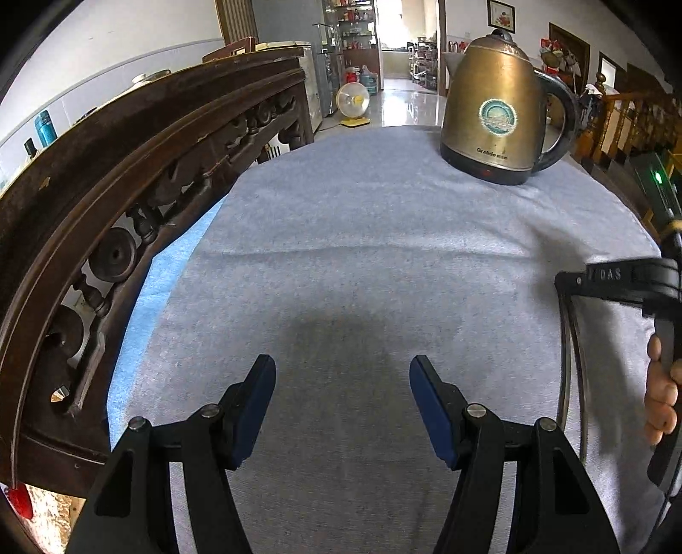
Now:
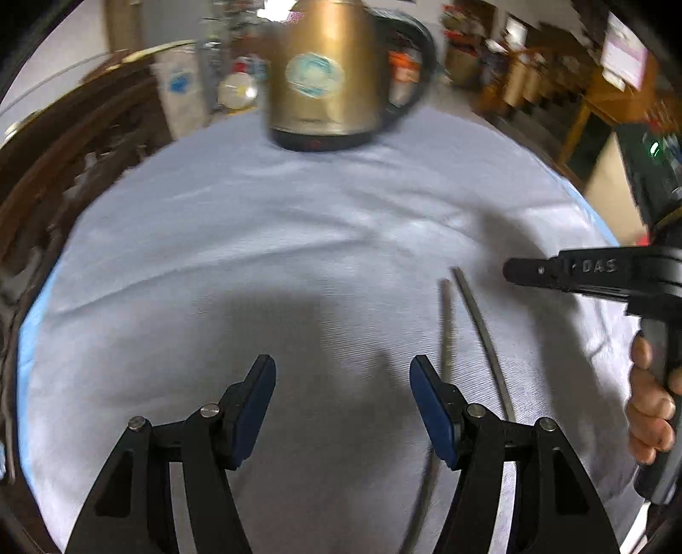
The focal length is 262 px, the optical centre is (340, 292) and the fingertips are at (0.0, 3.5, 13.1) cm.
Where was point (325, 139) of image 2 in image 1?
[493, 170]
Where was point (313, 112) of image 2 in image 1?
[490, 146]
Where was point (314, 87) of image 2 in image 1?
[496, 126]
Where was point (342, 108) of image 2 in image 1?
[510, 147]
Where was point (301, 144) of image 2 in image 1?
[474, 169]
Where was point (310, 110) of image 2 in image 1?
[488, 143]
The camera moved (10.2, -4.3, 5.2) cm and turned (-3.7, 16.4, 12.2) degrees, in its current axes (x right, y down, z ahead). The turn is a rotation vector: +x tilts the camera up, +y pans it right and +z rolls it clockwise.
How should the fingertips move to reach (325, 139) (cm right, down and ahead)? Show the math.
Match in image 1: (493, 170)
Lens distortion: too large to triangulate
Depth ≈ 26.7 cm
Right of the camera ≈ -1.8 cm
Down from the camera ≈ -17.8 cm
From the fingertips = (right, down, depth) − fingertips = (-1.8, -17.8, 26.7) − (0.0, 3.5, 13.1) = (-1.8, -21.3, 13.6) cm
If I closed now, would that point be between the fingertips? no
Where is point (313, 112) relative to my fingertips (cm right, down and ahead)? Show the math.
Match in image 1: (490, 146)
Lens distortion: too large to triangulate
Depth ≈ 24.0 cm
Right of the camera ≈ -2.9 cm
Down from the camera ≈ -20.0 cm
From the fingertips = (right, down, depth) − fingertips = (-2.9, -20.0, 24.0) − (0.0, 3.5, 13.1) = (-2.9, -23.5, 10.9) cm
If I closed now, would that point be between the fingertips? no
